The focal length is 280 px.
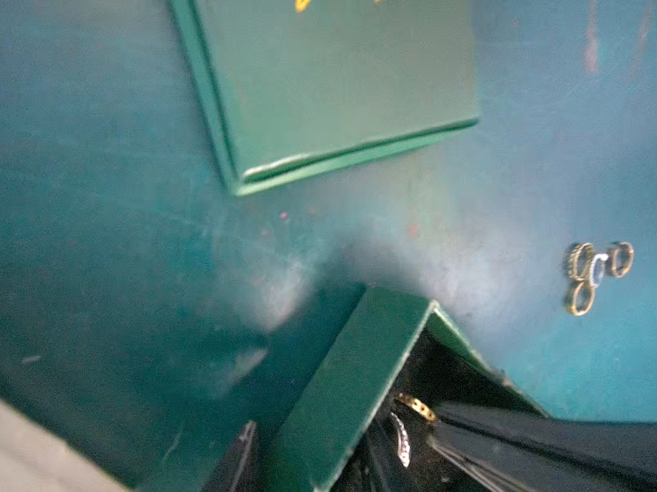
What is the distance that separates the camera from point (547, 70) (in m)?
0.134

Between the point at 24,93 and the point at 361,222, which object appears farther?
the point at 361,222

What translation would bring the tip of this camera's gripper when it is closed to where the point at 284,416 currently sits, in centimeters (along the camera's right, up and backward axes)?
(-0.9, -0.1, -0.1)

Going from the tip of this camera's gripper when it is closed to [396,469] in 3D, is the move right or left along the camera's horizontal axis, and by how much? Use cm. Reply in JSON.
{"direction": "right", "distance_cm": 2.3}

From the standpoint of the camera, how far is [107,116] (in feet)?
0.221

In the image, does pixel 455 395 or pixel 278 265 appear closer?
pixel 278 265

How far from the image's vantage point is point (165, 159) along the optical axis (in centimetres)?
7.3

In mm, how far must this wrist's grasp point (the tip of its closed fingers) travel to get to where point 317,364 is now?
16

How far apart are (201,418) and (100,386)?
30mm

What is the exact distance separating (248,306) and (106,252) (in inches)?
1.60

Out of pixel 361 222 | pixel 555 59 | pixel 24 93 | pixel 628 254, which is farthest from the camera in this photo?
pixel 628 254

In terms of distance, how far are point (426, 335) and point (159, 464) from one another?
100 millimetres

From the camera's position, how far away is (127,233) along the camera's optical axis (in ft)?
0.231

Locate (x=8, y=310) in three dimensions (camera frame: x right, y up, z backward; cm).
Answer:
(-7.8, -1.5, -6.1)

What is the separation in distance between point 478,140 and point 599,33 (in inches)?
3.54

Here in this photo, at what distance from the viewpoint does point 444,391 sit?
0.118 m

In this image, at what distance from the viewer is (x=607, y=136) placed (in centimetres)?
15.8

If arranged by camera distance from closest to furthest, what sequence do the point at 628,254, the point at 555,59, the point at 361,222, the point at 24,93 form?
1. the point at 24,93
2. the point at 361,222
3. the point at 555,59
4. the point at 628,254

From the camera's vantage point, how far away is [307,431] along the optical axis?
8.4 centimetres

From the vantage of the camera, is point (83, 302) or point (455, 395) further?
point (455, 395)

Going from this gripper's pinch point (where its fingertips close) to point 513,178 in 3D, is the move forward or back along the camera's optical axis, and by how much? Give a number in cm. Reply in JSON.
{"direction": "forward", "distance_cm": 3.9}

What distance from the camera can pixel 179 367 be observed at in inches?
3.08

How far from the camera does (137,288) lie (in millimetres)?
72

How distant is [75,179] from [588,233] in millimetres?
225

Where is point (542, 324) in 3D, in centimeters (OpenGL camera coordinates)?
(11.2, -3.9, -15.1)

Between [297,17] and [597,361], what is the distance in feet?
0.774

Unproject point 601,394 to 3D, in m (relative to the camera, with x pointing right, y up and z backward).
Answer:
(0.174, -0.089, -0.184)
